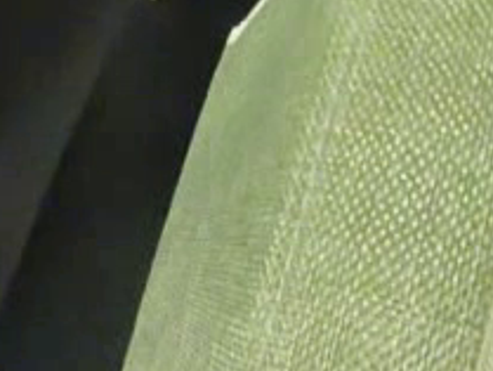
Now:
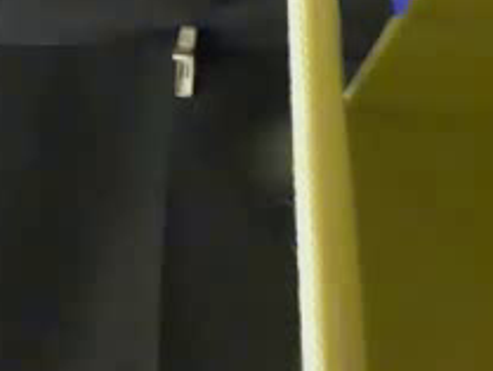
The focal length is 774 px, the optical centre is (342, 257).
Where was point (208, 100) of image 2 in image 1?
[169, 8]
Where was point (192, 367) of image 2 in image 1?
[49, 257]
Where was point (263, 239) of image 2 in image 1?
[164, 156]
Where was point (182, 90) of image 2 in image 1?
out of view
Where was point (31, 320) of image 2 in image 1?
out of view
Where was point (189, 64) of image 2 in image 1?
out of view
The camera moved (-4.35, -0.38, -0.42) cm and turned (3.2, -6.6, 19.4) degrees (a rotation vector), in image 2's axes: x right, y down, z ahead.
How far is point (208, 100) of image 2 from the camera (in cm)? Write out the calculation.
In image 1: (169, 8)
Lens distortion: too large to triangulate
Depth ~ 107.2 cm
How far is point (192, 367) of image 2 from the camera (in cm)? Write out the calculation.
In image 1: (49, 257)
Lens distortion: too large to triangulate
Depth ~ 98.8 cm
